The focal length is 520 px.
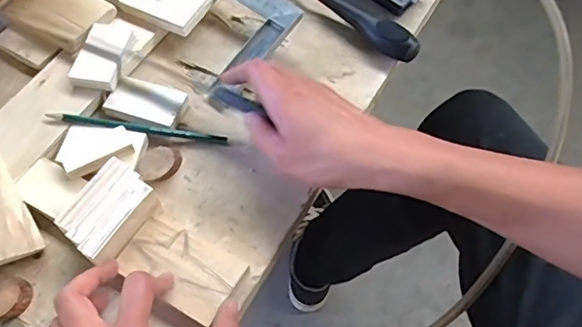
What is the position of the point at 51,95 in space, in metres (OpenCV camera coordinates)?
(-0.231, -0.065, 0.502)

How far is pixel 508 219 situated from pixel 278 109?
0.621 ft

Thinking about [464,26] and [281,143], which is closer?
[281,143]

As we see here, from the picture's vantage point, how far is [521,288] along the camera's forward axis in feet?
1.738

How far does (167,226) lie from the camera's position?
17.28 inches

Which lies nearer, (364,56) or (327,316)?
(364,56)

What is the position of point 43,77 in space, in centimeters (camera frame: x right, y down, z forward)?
(-24.7, -8.6, 51.9)

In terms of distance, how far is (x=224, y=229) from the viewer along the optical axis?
0.450 meters

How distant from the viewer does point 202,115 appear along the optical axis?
515mm

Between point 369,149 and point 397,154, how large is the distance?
0.068 ft

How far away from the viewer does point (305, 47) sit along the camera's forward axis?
555 mm

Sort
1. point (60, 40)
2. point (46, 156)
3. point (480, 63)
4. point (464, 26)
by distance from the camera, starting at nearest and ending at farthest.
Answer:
point (46, 156) → point (60, 40) → point (480, 63) → point (464, 26)

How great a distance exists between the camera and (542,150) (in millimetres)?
610

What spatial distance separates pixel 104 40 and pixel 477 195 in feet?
1.248

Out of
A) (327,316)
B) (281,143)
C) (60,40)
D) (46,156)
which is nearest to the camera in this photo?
(281,143)

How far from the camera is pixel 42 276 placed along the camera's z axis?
434 millimetres

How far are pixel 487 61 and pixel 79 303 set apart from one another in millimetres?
1254

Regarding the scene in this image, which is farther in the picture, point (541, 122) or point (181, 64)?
point (541, 122)

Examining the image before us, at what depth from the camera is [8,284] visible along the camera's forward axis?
419 millimetres

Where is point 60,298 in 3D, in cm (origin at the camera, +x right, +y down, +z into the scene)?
(-16.3, 9.5, 36.7)

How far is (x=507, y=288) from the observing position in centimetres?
54.7

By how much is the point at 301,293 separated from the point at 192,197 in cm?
61.2

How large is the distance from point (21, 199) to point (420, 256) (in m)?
0.867
